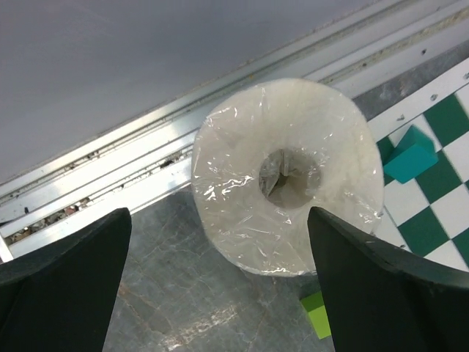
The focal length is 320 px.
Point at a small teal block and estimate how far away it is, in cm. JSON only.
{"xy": [413, 158], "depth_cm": 26.4}
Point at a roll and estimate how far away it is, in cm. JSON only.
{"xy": [286, 155], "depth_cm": 17.6}
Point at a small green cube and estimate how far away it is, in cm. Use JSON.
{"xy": [312, 302], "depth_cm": 26.7}
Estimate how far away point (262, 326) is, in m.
0.277
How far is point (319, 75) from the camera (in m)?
0.291
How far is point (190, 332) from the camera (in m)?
0.273
